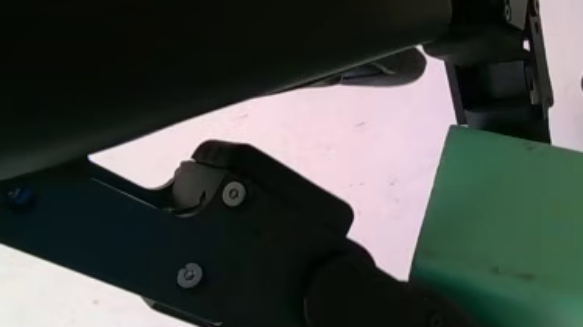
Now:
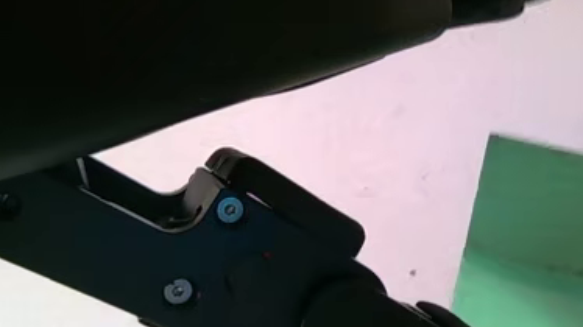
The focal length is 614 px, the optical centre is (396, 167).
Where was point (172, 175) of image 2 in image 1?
hidden
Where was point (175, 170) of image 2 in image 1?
hidden
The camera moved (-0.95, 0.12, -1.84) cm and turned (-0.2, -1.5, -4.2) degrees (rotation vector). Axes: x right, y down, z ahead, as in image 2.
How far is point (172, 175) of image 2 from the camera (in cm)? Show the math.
Match in image 1: hidden, so can't triangulate
Estimated depth ≈ 30.4 cm
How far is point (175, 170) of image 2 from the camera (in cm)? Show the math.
Match in image 1: hidden, so can't triangulate
Estimated depth ≈ 30.6 cm
